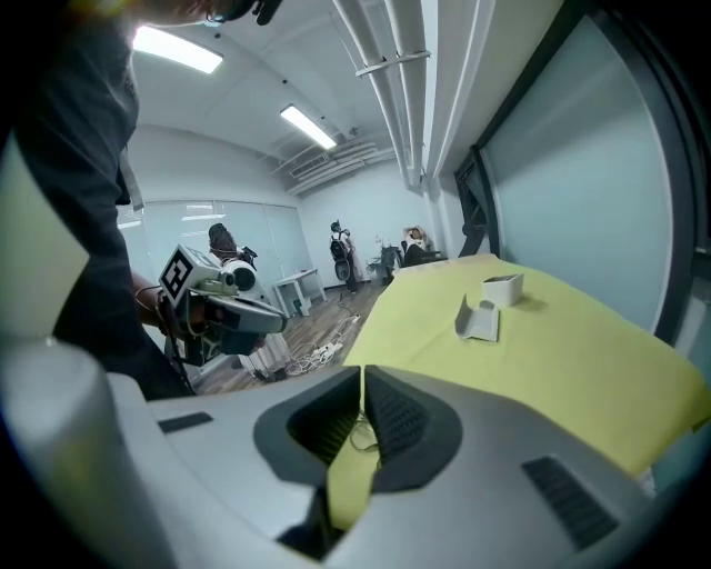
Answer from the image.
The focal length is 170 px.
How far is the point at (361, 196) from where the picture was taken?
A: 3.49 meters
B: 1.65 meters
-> A
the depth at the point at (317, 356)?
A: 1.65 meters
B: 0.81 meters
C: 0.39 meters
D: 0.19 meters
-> A
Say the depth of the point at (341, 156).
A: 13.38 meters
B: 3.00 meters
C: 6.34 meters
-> B
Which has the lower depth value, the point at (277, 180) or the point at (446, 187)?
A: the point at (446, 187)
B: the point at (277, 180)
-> A
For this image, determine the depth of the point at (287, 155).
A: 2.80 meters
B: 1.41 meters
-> A
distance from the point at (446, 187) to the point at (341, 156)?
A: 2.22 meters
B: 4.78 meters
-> A
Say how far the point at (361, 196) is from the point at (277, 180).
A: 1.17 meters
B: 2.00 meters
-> B
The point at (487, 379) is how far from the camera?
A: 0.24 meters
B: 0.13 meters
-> A
